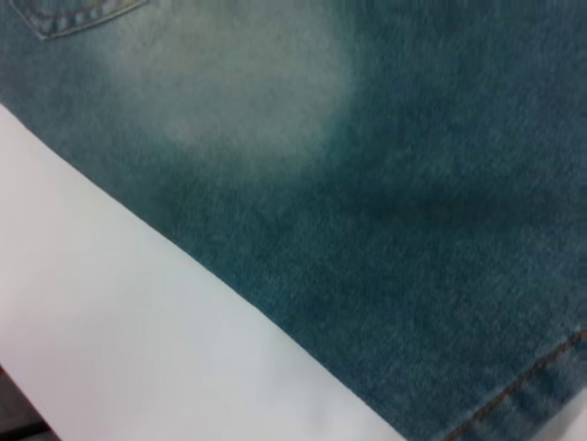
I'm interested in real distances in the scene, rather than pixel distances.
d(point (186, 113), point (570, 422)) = 19 centimetres
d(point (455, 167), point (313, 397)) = 10 centimetres
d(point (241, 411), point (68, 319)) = 10 centimetres
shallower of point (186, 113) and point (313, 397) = Point (313, 397)
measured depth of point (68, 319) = 26 centimetres
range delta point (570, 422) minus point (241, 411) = -4 centimetres
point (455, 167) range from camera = 21 centimetres
